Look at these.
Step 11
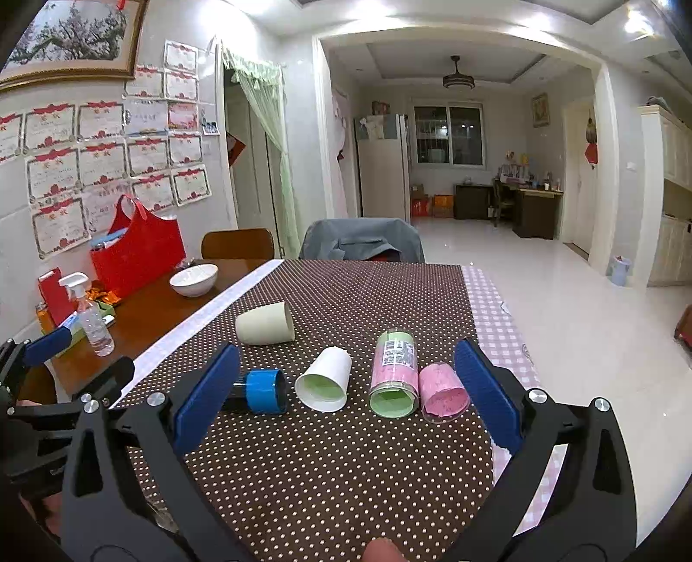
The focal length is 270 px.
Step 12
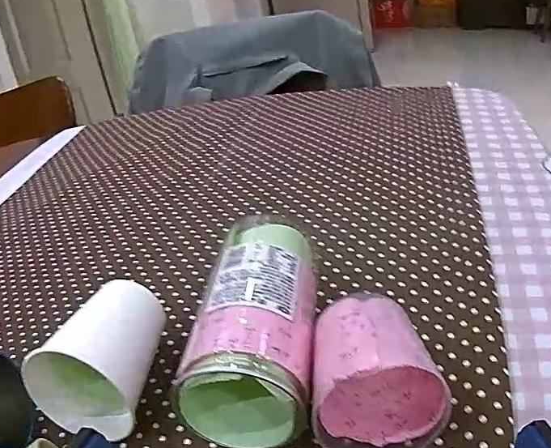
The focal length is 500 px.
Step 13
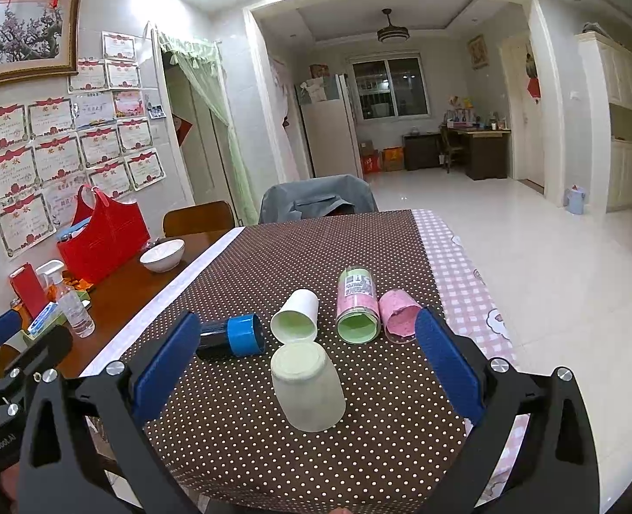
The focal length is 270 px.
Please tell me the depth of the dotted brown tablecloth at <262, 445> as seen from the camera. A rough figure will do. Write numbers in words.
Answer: one foot
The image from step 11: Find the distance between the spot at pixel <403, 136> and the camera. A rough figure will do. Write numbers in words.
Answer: twelve feet
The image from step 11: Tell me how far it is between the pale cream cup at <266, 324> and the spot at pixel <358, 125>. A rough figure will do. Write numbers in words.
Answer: thirteen feet
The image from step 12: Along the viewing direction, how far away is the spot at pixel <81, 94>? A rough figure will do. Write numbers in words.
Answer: eight feet
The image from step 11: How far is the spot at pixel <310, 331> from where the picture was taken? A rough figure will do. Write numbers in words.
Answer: two feet
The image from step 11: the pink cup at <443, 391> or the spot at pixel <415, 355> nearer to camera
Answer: the pink cup at <443, 391>
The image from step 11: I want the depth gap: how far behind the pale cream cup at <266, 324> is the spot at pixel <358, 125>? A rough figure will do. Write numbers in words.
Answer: ten feet
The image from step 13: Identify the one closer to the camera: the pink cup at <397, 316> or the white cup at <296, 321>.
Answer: the pink cup
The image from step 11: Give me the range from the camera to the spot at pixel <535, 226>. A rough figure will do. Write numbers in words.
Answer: eleven feet
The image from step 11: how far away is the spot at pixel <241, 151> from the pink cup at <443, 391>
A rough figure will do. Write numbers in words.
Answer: nine feet
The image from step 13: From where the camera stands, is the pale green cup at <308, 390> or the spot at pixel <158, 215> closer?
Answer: the pale green cup at <308, 390>
